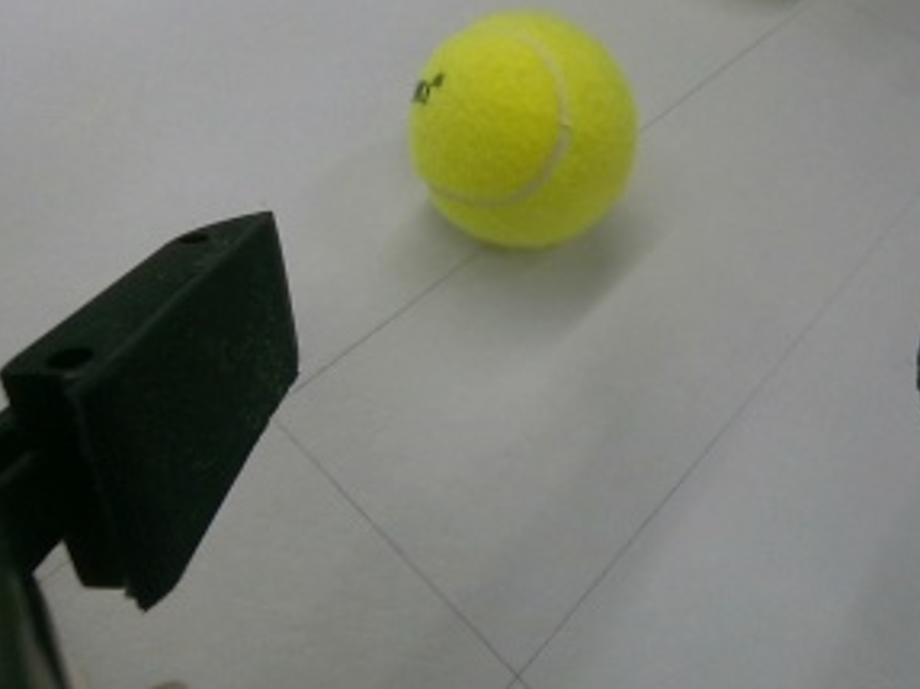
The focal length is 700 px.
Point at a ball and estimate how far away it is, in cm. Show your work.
Position in the image: (524, 126)
Endpoints: (470, 236), (575, 26)
Size in pixels = √((575 − 470)² + (236 − 26)²) = 235 px
Actual size ≈ 6.4 cm
Depth = focal length × actual size ÷ size in pixels = 700 × 6.4 ÷ 235 = 19.1 cm
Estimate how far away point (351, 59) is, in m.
0.272
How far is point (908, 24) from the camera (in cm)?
32.0
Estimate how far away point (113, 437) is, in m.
0.063
